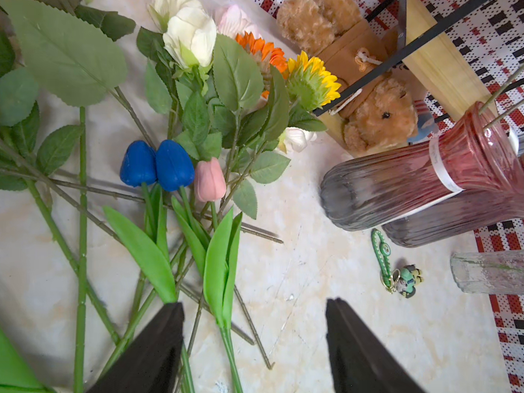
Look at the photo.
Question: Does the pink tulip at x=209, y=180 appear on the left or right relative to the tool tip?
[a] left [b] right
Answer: a

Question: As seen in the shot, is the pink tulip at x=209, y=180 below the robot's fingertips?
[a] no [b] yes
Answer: a

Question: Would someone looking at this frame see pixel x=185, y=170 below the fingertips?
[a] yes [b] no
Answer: b

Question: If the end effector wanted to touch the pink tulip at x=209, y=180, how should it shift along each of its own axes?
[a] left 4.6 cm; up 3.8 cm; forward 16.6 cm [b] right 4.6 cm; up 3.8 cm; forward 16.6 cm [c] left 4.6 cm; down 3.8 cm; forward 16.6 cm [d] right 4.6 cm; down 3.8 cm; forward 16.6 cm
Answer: c

